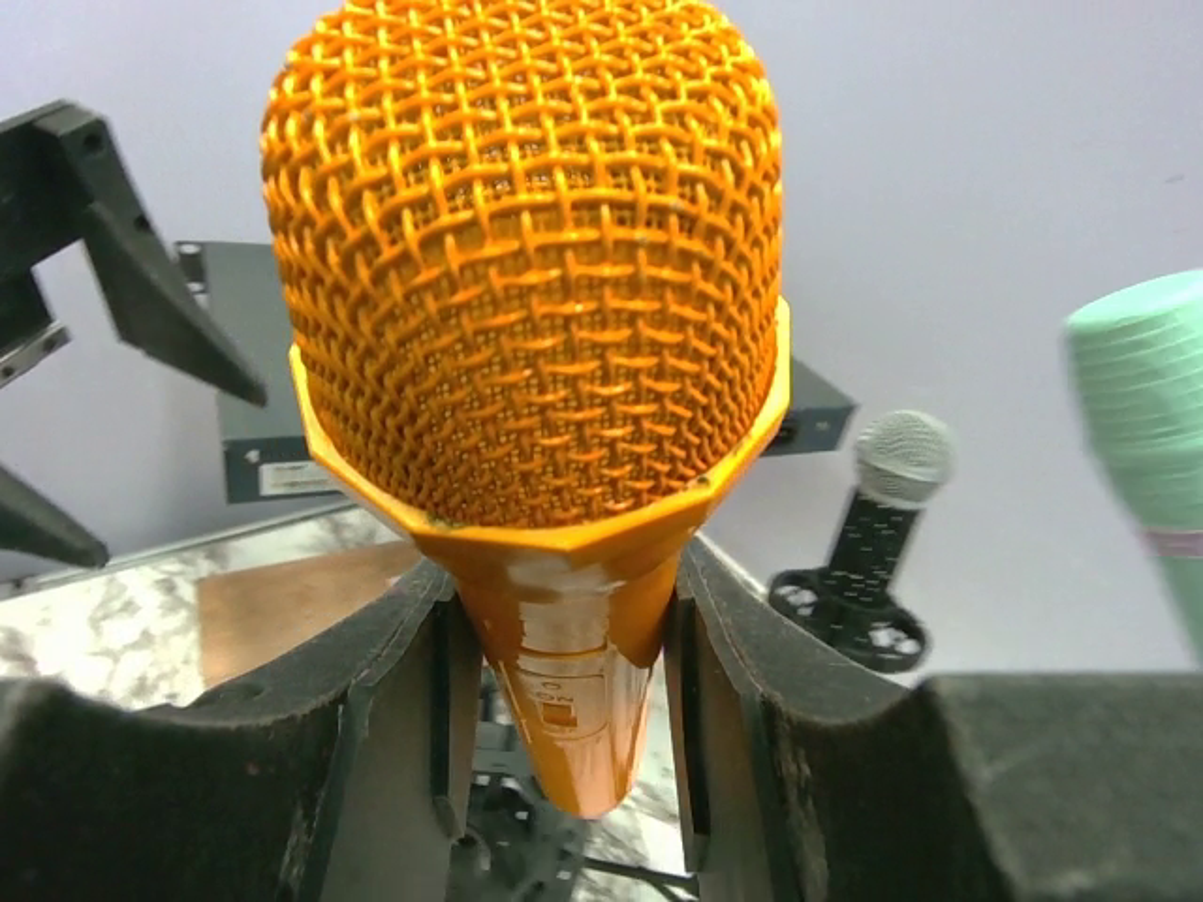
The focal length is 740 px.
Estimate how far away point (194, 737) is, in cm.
4.2
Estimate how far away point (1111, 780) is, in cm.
3.1
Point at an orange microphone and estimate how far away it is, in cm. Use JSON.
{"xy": [523, 192], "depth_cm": 6.1}
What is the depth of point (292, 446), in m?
0.384
